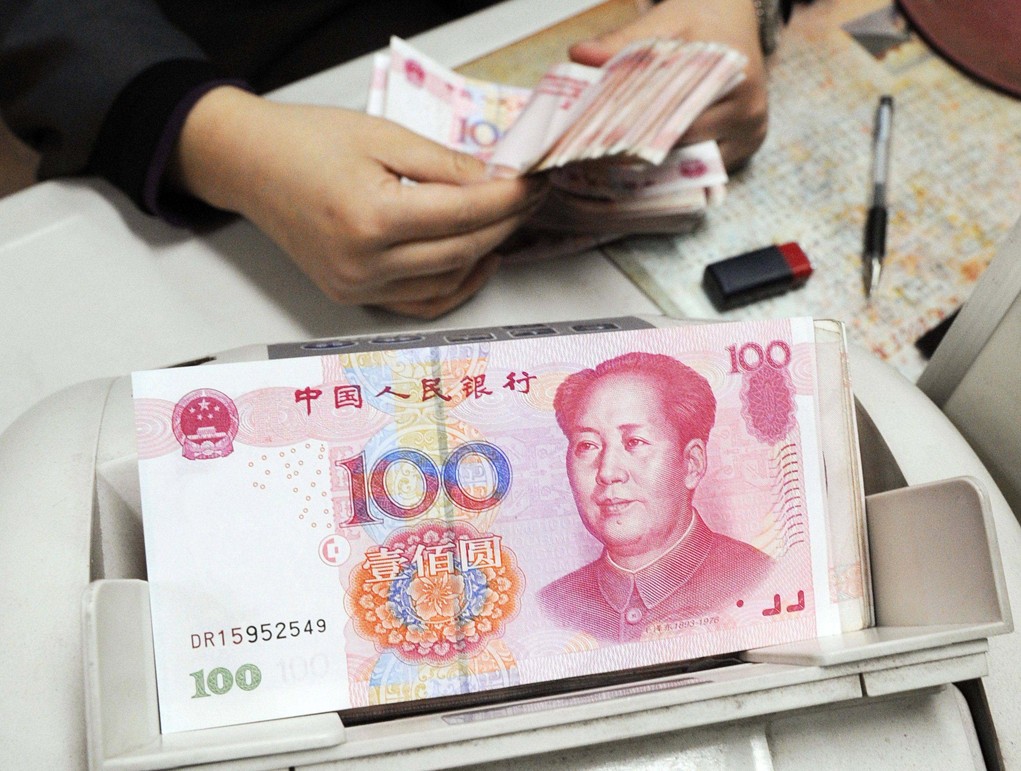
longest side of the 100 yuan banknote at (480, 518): 154 millimetres
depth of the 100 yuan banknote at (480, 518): 234 millimetres
